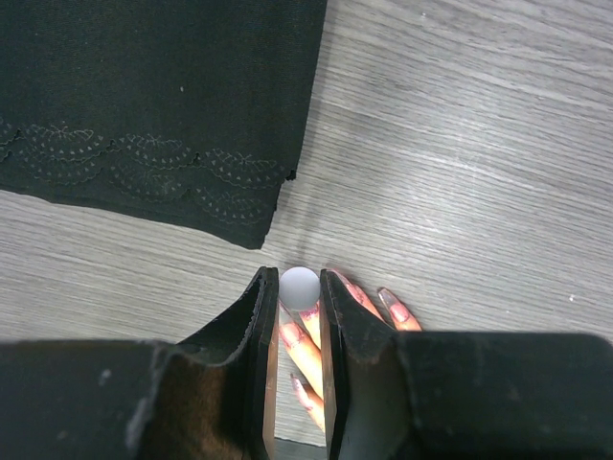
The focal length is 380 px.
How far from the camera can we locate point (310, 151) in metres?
0.162

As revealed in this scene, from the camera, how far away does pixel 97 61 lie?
13.8 cm

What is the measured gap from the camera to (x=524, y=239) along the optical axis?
7.08 inches

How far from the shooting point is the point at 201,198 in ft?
0.517

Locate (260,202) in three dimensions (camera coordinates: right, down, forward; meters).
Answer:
(-0.019, -0.012, 0.153)

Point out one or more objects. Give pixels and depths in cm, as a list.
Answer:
- small pale round cap (300, 287): 13.7 cm
- nails (290, 335): 18.9 cm

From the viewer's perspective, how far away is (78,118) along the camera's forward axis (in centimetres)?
14.7

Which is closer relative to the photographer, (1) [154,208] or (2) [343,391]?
(2) [343,391]

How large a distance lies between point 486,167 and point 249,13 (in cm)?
11.3

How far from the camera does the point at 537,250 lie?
0.183 meters

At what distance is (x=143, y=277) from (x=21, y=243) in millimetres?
63

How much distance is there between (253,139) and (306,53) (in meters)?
0.036

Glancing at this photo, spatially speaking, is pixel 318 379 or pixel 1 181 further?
pixel 318 379

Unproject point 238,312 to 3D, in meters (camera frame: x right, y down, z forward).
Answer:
(-0.018, 0.021, 0.098)

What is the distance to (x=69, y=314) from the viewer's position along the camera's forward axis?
0.707ft

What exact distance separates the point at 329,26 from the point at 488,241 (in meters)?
0.121

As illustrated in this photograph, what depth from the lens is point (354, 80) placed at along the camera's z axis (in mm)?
147

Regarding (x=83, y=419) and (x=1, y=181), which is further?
(x=1, y=181)
